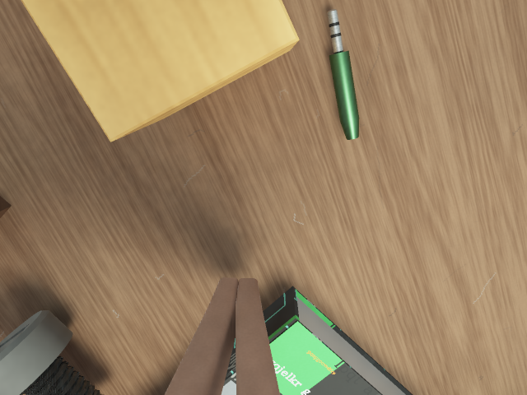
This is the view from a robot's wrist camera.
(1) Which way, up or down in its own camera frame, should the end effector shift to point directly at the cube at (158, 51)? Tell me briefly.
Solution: I'd say up.
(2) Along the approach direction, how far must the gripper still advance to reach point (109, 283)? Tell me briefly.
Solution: Close to 18 millimetres.
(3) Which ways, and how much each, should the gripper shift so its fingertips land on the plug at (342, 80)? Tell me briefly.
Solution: 37 millimetres to the right, 79 millimetres up and 16 millimetres forward in the gripper frame.
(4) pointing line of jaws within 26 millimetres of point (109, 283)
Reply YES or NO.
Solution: NO
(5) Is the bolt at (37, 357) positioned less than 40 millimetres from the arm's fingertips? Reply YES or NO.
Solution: NO
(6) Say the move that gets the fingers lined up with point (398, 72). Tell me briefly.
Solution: Slide 58 millimetres to the right and 81 millimetres up.
